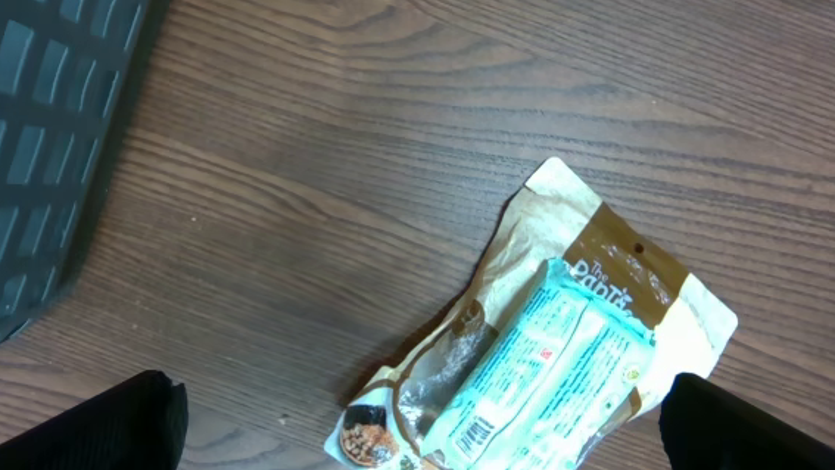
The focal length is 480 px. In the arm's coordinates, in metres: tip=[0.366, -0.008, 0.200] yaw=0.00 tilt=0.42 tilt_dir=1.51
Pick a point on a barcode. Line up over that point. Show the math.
Barcode: pixel (474, 436)
Where the gripper would land: (395, 272)
Error right in the picture ≈ 0.043 m
Error up in the picture ≈ -0.082 m
Picture right, in the arm's axes = (cos(yaw), sin(yaw)) = (cos(0.00), sin(0.00)) = (1.000, 0.000)
Picture up, in the arm's axes = (-sin(yaw), cos(yaw)) = (0.000, 1.000)
Move = error right * picture right + error up * picture up = 0.043 * (1.000, 0.000) + (-0.082) * (0.000, 1.000) = (0.043, -0.082) m
New position = tip + move = (0.366, -0.008) + (0.043, -0.082) = (0.409, -0.090) m
Length of the move = sqrt(0.043^2 + (-0.082)^2) = 0.093 m
Lined up already (within 0.02 m)? 0.093 >= 0.02, so no
